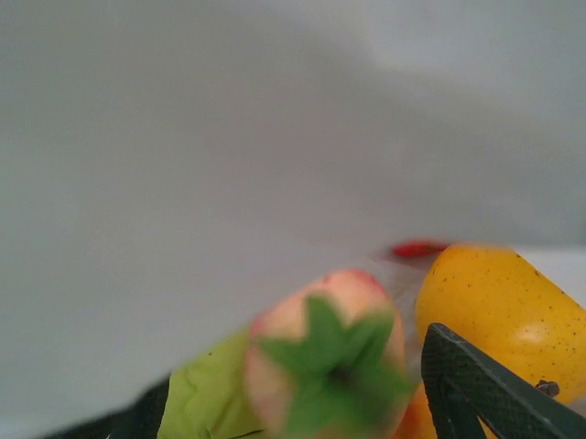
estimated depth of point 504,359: 0.131m
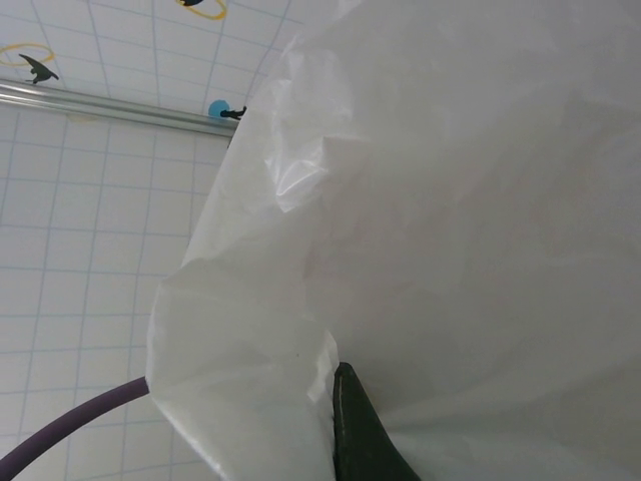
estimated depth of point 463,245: 0.228m
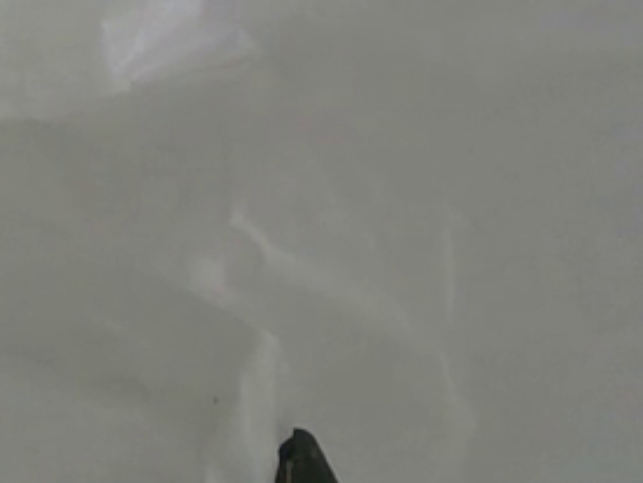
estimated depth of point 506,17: 0.278m
